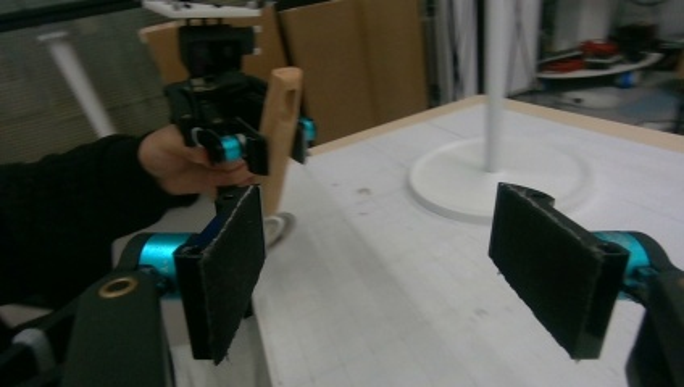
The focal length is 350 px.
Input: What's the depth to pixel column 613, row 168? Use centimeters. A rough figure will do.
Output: about 41 centimeters
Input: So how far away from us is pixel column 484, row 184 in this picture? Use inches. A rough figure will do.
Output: about 16 inches
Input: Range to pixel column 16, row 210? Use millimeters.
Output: about 329 millimeters
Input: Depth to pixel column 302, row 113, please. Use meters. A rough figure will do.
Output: about 1.84 meters
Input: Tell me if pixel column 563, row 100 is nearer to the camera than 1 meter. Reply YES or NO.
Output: NO
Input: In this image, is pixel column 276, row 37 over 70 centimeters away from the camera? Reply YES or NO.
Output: YES
